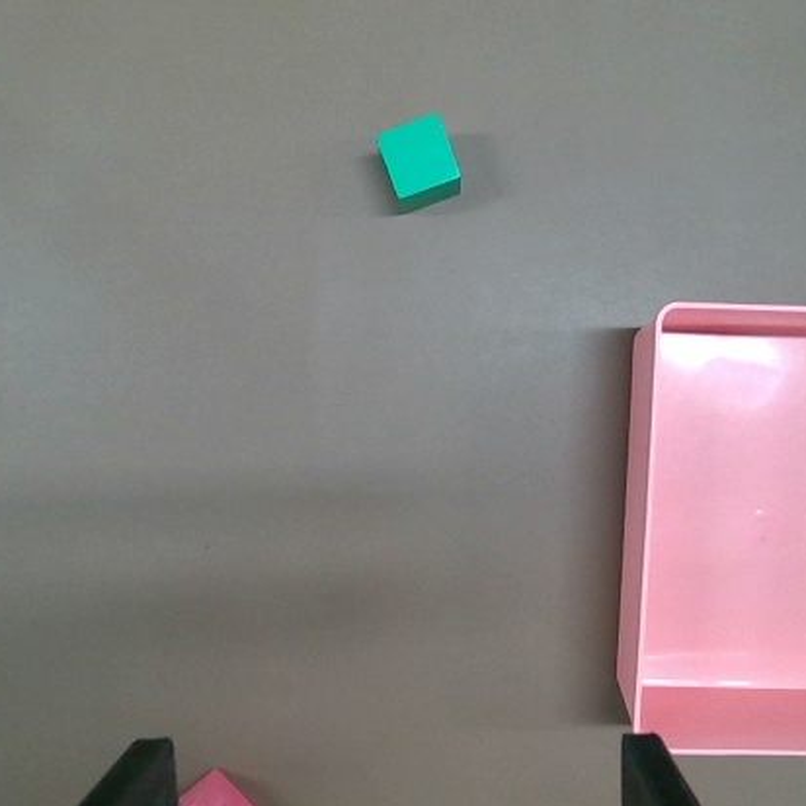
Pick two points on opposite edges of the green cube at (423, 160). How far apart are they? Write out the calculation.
True size ≈ 4.8 cm
Edges: (389, 173), (452, 151)
Size in pixels = √((452 - 389)² + (173 - 151)²) = 67 px
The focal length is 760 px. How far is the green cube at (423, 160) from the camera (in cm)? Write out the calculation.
Depth = focal length × true size / size in pixels = 760 × 4.8 / 67 = 54.4 cm
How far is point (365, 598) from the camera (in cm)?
63.0
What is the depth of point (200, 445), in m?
0.616
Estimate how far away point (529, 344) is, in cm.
60.5
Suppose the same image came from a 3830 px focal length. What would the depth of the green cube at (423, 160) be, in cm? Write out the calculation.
Depth = focal length × true size / size in pixels = 3830 × 4.8 / 67 = 274.4 cm
